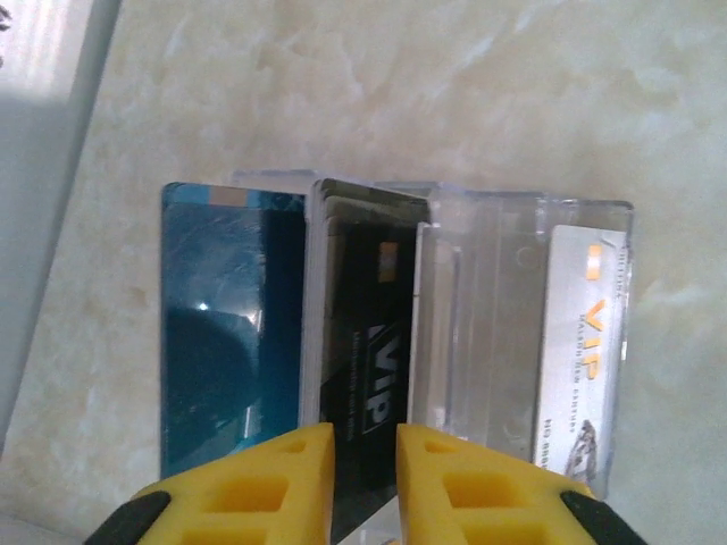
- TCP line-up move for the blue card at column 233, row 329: Left 1.2 inches; up 0.7 inches.
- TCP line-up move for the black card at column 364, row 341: Left 0.0 inches; up 0.4 inches.
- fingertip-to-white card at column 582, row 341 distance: 3.1 inches.
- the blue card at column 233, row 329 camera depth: 4.0 inches.
